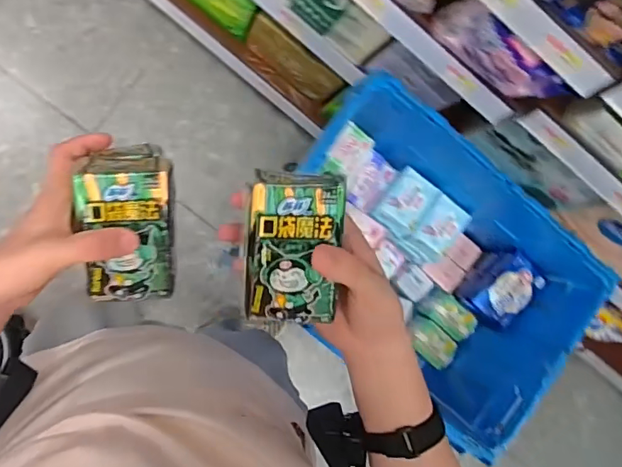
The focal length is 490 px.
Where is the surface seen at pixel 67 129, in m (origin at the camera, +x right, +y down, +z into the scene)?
(-0.704, -0.301, 1.328)

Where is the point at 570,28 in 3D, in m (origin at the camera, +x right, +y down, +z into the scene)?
(0.339, -0.274, 0.708)

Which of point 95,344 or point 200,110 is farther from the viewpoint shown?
point 200,110

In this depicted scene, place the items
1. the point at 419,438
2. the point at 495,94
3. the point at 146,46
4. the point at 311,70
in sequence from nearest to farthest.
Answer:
the point at 419,438 < the point at 495,94 < the point at 311,70 < the point at 146,46

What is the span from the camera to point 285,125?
147.8 cm

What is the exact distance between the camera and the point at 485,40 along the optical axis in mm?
786

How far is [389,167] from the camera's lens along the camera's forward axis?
3.403ft

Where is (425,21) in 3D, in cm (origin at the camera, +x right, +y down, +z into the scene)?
(18.6, -35.6, 85.6)

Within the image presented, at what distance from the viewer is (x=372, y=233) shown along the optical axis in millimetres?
1013

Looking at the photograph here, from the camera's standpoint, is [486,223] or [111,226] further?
[486,223]

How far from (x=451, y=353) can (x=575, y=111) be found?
53.8 cm

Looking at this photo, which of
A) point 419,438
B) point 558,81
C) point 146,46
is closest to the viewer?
point 419,438

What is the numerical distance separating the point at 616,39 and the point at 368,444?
605 millimetres

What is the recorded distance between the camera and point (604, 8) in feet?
2.183

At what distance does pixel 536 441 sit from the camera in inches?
66.87

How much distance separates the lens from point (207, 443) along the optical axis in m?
0.352

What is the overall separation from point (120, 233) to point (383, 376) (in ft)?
0.796

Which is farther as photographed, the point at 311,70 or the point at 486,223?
the point at 311,70

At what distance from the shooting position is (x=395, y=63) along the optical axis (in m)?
1.009

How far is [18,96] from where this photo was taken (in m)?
1.302

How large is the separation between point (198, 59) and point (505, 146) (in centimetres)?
86.8

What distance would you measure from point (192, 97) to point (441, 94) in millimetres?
774

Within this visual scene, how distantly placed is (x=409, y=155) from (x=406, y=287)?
281 millimetres
